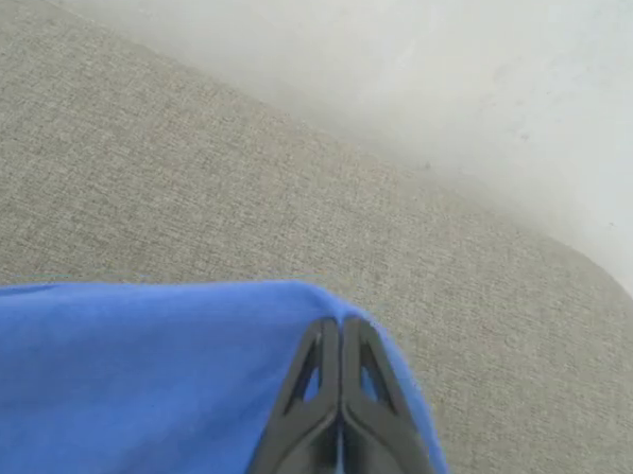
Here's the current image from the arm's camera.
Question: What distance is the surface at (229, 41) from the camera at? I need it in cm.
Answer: 36.4 cm

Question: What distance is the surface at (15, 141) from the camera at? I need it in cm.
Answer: 23.2 cm

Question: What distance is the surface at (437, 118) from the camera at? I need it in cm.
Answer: 37.1 cm

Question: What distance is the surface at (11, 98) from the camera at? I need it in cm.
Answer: 24.4 cm

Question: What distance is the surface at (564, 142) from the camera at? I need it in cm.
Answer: 36.0 cm

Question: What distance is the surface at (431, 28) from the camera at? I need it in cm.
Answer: 31.9 cm

